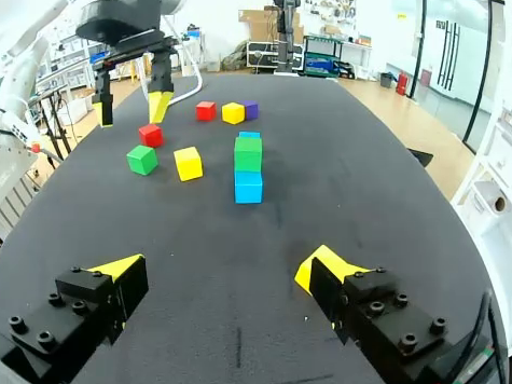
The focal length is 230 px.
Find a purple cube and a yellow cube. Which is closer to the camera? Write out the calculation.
Purple cube: at (251, 109), depth ≈ 42.9 cm
Yellow cube: at (187, 162), depth ≈ 28.2 cm
Depths: 28.2 < 42.9
Closer to the camera: yellow cube
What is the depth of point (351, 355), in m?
0.124
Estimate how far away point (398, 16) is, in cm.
302.5
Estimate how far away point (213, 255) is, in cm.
21.0
